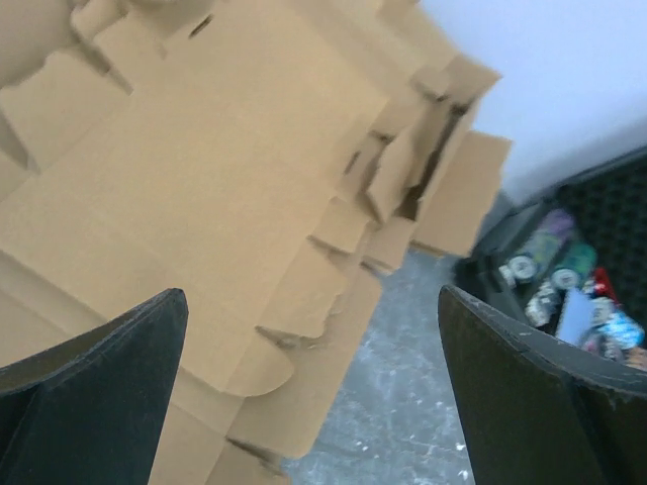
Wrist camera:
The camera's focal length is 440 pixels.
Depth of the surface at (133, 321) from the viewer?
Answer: 4.3in
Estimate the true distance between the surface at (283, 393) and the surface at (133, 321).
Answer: 8.4in
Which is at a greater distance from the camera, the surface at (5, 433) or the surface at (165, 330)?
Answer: The surface at (165, 330)
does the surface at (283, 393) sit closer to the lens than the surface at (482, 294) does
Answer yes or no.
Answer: Yes
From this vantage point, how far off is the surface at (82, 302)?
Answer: 10.1in
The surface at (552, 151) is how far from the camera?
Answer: 22.3in
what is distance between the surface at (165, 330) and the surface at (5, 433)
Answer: 2.6in
